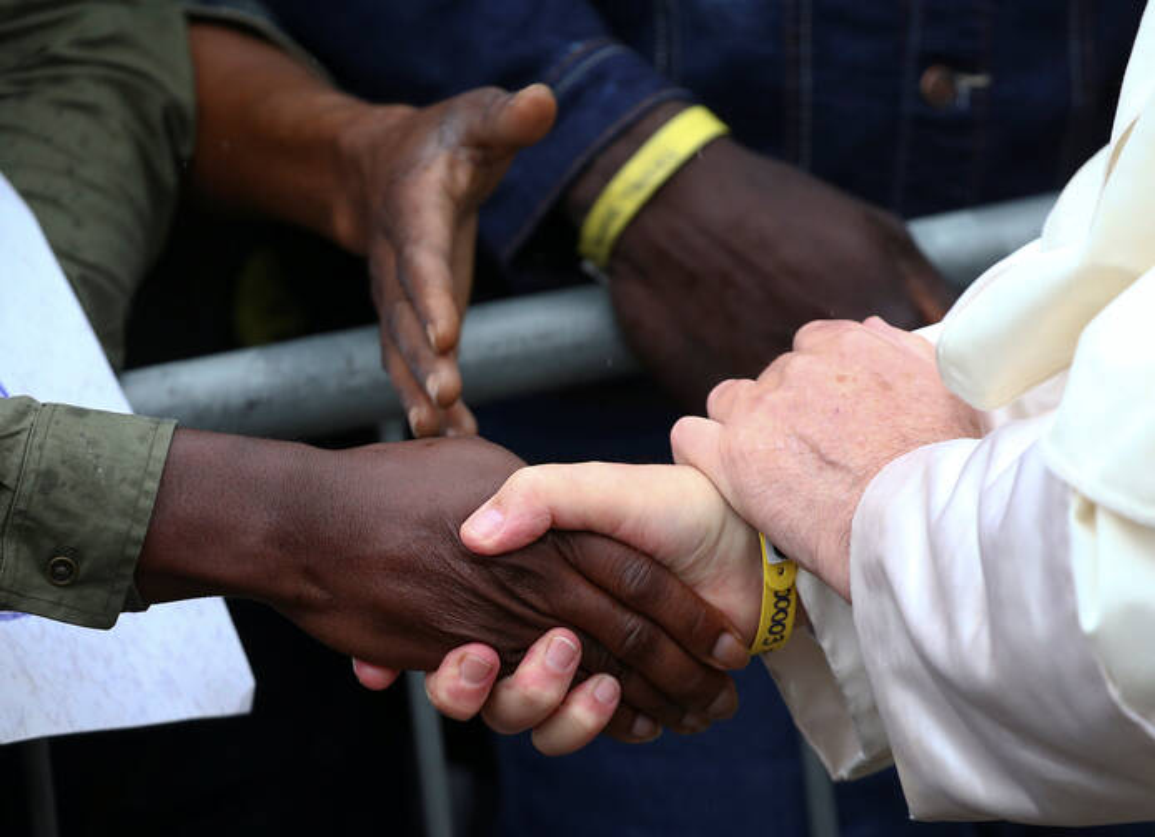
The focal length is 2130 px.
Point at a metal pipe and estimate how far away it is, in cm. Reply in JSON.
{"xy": [488, 350], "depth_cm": 77.7}
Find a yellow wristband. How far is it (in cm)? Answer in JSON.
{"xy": [644, 178], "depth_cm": 83.1}
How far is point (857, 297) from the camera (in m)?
0.803
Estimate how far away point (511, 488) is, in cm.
69.1
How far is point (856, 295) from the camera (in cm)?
80.3
